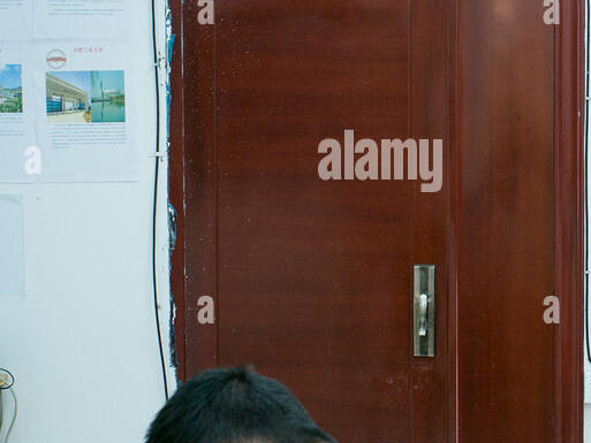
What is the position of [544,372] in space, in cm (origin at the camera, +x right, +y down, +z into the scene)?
(76, 46, 277)

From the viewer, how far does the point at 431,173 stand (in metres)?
2.78

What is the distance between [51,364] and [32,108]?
0.79 metres

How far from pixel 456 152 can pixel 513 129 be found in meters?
0.18

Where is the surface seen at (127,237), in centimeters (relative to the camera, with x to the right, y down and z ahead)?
(-51, 5, 290)

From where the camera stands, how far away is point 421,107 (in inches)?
109

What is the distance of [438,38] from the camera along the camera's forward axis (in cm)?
276

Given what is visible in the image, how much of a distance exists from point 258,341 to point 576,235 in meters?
1.03

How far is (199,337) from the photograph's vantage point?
290 cm

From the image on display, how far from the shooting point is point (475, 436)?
2.80 m

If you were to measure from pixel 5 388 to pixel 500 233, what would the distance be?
159cm

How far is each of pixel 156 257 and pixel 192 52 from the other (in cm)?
64

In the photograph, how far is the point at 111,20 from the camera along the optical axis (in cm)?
287

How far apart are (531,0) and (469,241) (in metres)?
0.75

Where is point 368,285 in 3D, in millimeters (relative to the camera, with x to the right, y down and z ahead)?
(225, 197, 2823)

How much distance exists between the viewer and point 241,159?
2.86 m

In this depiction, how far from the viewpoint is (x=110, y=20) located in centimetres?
287

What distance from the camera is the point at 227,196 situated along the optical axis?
113 inches
